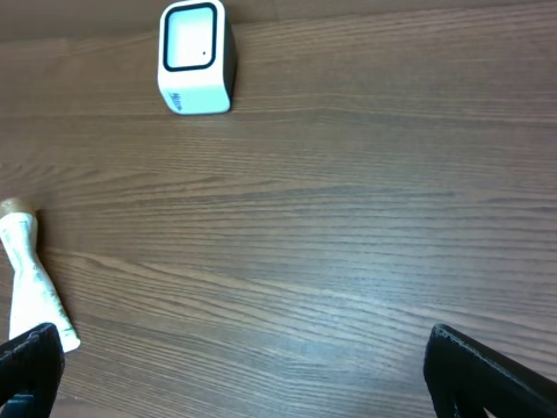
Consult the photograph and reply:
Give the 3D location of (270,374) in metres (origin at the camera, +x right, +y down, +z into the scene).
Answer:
(-0.008, 0.165, 0.377)

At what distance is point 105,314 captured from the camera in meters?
0.43

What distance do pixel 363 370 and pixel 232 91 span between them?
375 mm

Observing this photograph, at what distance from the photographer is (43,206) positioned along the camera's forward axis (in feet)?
1.66

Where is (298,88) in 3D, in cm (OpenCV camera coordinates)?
(2.5, -15.7, 49.5)

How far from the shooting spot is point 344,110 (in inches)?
18.54

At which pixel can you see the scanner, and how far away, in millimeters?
(195, 57), 459 millimeters

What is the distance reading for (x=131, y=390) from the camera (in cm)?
39.3

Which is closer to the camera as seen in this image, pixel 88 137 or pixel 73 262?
pixel 73 262

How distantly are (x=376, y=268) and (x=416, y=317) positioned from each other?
0.189 ft

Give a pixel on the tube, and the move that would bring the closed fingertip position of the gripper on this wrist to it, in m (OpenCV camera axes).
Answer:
[30, 285], offset (-0.283, 0.056, 0.322)

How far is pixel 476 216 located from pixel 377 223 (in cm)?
9.5

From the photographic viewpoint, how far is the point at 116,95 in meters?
0.56

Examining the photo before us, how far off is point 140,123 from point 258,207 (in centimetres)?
22.6

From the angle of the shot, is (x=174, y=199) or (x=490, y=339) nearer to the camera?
(x=490, y=339)

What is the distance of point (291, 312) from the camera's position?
0.40 meters

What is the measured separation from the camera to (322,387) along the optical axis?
36.5 centimetres

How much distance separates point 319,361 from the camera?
1.226 feet

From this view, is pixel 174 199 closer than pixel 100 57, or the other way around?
pixel 174 199
